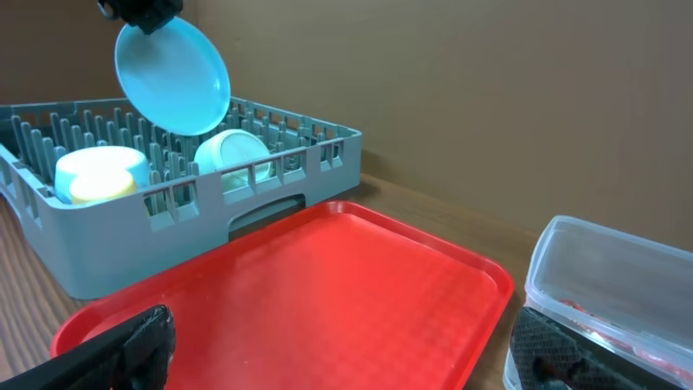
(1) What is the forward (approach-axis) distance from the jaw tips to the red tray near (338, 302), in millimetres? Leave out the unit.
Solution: 222
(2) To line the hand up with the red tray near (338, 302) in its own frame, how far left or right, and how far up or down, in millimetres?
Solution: left 7, down 191
